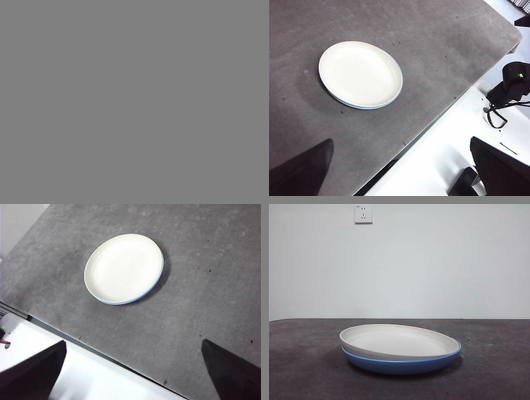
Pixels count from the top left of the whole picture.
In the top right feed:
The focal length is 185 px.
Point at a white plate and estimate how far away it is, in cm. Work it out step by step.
Location: (367, 107)
Edges: (320, 59), (400, 91)
Apparent size = sqrt((400 - 320)^2 + (91 - 59)^2) = 86 px
Real size: about 21.4 cm
Distance = focal length * real size / apparent size = 185 * 21.4 / 86 = 46.0 cm
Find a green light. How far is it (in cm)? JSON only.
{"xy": [520, 75], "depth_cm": 46.8}
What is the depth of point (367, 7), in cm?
63.5
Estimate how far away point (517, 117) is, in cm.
58.0
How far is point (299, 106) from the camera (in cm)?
40.0
